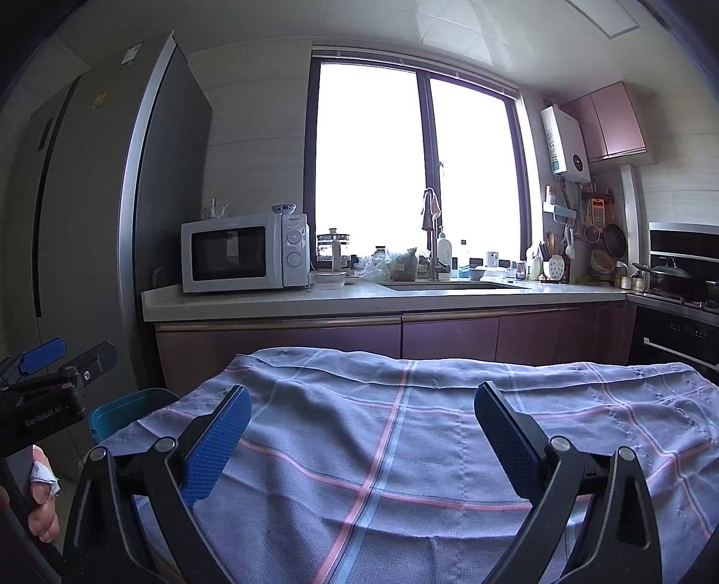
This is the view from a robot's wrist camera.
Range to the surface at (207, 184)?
107 centimetres
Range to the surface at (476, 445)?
25 centimetres
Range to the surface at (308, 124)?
116 centimetres
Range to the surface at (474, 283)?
129 centimetres
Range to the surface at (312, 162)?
124 centimetres
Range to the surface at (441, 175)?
141 centimetres
